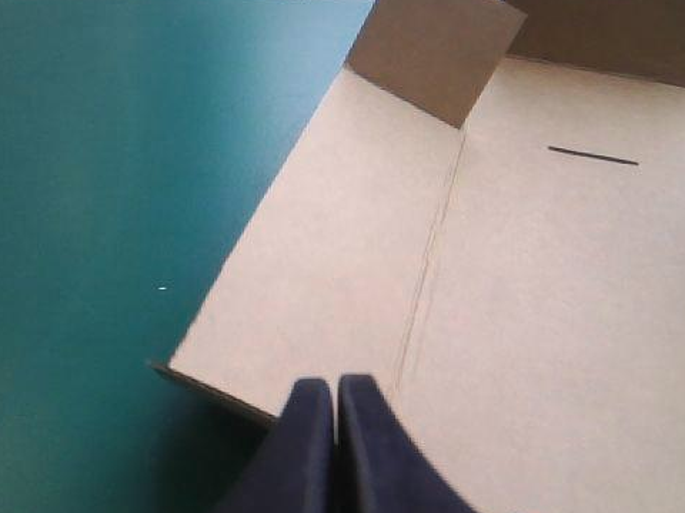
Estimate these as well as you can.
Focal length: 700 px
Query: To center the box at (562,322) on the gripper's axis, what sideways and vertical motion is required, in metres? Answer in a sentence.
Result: In gripper coordinates, pointing the fingers straight at the box at (562,322) calls for a shift of 0.110 m right and 0.081 m down.
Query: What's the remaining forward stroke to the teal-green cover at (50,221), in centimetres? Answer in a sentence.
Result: Projected onto the approach axis, the distance from the fingertips to the teal-green cover at (50,221) comes to 30.8 cm.
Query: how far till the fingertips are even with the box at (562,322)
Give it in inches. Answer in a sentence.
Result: Depth-wise, along the approach, the box at (562,322) lies in front of the fingers by 7.7 in.
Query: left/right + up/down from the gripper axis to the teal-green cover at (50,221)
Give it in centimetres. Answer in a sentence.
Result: In gripper coordinates, pointing the fingers straight at the teal-green cover at (50,221) calls for a shift of 16.8 cm left and 6.9 cm down.
